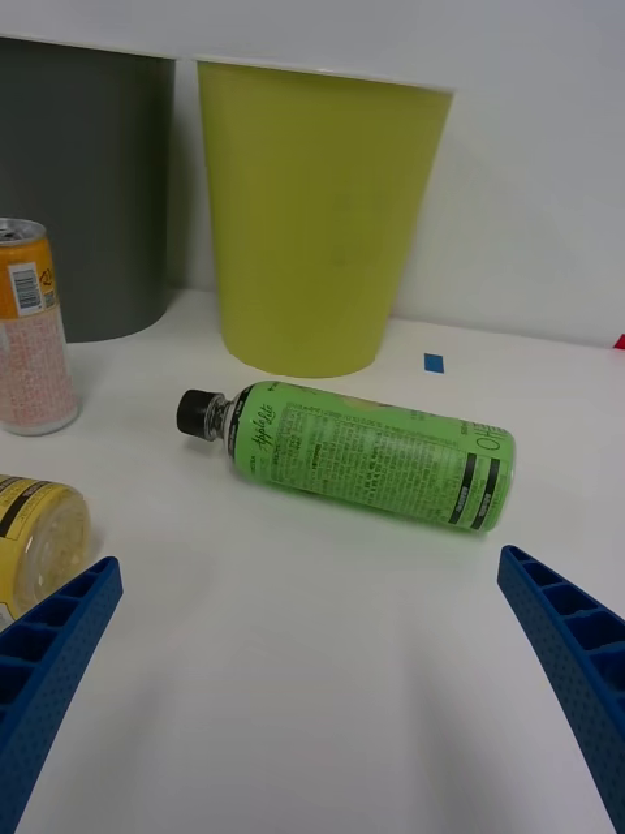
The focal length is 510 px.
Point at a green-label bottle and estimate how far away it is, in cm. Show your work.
Pixel: (404, 461)
Edges: (179, 411), (509, 484)
Apparent span = √((509 − 179)² + (484 − 411)²) = 338 px
Real span ≈ 20.3 cm
Depth = focal length × real span / apparent span = 510 × 20.3 / 338 = 30.6 cm
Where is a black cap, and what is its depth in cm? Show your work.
Pixel: (192, 412)
Edges: (189, 435), (201, 391)
Apparent span = √((201 − 189)² + (435 − 391)²) = 46 px
Real span ≈ 3.0 cm
Depth = focal length × real span / apparent span = 510 × 3.0 / 46 = 33.3 cm
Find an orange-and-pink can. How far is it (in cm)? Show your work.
Pixel: (35, 381)
Edges: (39, 224), (39, 434)
Apparent span = 434 − 224 = 210 px
Real span ≈ 13.7 cm
Depth = focal length × real span / apparent span = 510 × 13.7 / 210 = 33.3 cm
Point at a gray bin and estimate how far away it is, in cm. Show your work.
Pixel: (90, 149)
Edges: (76, 341), (87, 50)
Apparent span = √((87 − 76)² + (341 − 50)²) = 291 px
Real span ≈ 22.6 cm
Depth = focal length × real span / apparent span = 510 × 22.6 / 291 = 39.6 cm
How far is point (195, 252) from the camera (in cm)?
57.2
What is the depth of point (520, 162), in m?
0.487
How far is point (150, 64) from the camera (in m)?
0.380
